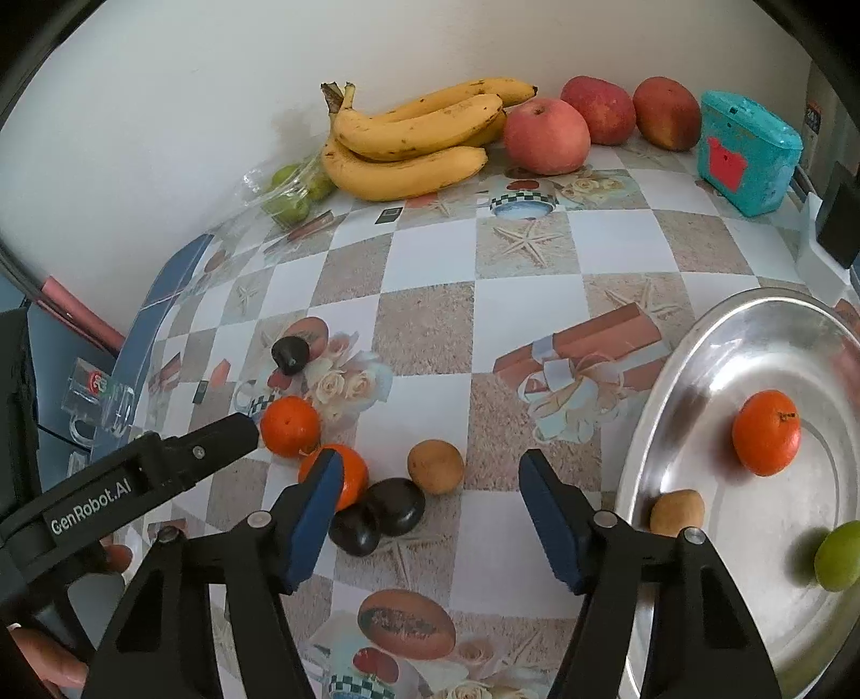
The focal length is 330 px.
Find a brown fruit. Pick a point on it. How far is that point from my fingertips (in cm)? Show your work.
Where the fingertips would meet: at (431, 460), depth ~ 12.9 cm
Brown fruit: at (434, 462), depth ~ 14.1 cm
Forward = object depth - fingertip depth = 14.1 - 12.9 = 1.2 cm
Right of the fingertips ~ 0.2 cm
Down from the fingertips ~ 0.4 cm
Distance = sqrt(forward**2 + right**2 + down**2) = sqrt(1.2**2 + 0.2**2 + 0.4**2) = 1.3 cm
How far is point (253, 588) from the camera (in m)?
0.05
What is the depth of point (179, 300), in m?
0.38
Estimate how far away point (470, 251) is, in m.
0.21
